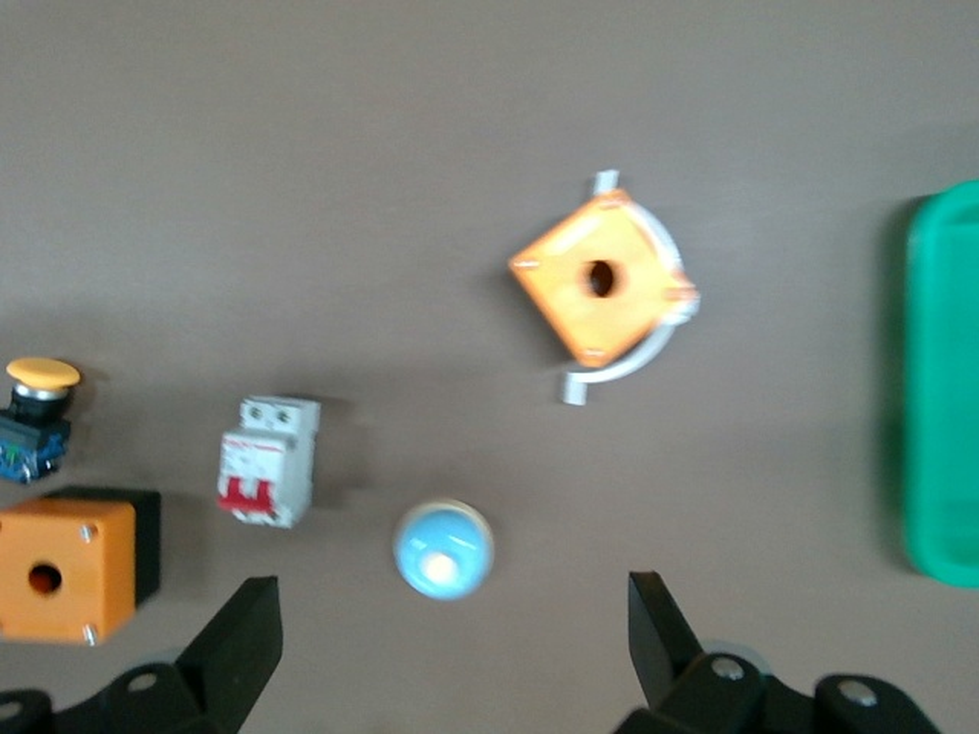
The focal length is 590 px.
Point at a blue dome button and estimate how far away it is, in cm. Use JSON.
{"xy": [444, 551], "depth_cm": 37.7}
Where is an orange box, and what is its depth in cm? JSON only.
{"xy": [600, 280], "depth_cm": 34.4}
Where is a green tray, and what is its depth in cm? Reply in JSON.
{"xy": [936, 384], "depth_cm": 40.3}
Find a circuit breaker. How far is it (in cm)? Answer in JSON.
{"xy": [271, 459], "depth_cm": 34.9}
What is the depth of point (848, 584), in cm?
41.8
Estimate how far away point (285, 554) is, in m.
0.42
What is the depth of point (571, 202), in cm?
39.4
